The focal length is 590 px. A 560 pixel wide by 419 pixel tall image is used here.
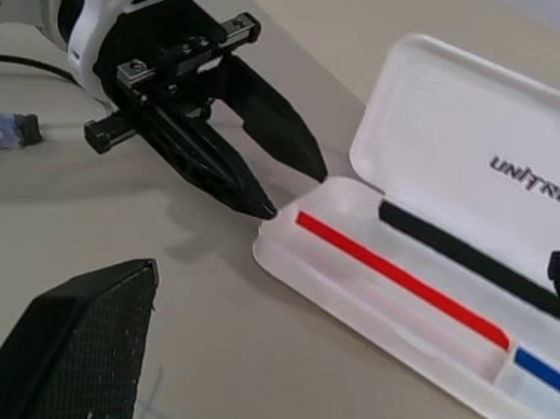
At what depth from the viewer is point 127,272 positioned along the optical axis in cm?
9.2

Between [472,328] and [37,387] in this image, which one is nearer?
[37,387]

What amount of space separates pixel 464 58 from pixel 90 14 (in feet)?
0.633

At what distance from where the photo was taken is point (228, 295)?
29.2cm

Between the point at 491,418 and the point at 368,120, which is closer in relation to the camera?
the point at 491,418

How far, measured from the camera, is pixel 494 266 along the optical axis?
0.320m

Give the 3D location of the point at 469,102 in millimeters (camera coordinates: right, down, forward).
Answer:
(106, -60, 325)

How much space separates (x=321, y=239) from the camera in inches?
12.78

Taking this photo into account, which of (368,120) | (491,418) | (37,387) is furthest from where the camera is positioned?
(368,120)

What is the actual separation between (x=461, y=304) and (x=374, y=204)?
8.7cm

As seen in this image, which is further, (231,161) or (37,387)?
(231,161)

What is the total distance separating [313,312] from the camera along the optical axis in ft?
0.947

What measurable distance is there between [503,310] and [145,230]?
0.199 meters

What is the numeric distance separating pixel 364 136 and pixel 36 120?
0.203 meters

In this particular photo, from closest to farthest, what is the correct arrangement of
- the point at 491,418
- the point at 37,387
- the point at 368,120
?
the point at 37,387, the point at 491,418, the point at 368,120

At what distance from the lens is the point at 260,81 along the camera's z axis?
290mm

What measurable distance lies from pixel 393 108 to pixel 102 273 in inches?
11.29

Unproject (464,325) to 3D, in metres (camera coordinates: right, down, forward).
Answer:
(0.093, 0.058, 0.288)

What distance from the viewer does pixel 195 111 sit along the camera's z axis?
278 millimetres

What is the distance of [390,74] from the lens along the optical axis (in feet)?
1.142

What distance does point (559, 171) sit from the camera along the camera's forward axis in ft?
0.997

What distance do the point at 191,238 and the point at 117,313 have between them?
0.245 meters

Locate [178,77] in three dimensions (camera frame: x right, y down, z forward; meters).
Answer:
(-0.046, -0.060, 0.270)
